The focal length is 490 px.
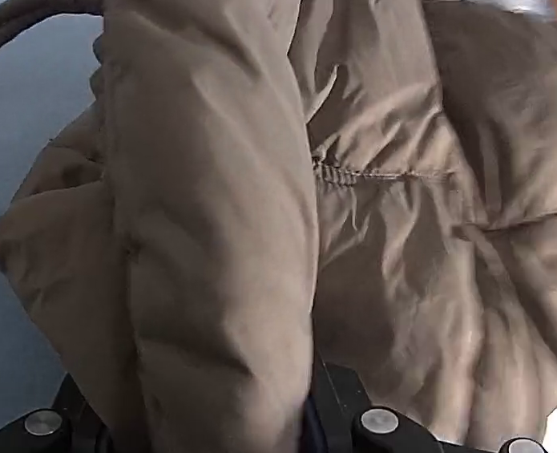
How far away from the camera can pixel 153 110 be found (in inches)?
3.04

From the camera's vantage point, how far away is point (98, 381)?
0.271ft

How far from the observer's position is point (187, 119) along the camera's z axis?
0.077 m

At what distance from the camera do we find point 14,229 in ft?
0.292

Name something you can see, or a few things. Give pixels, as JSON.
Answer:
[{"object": "puffy brown jacket", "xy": [216, 160]}]
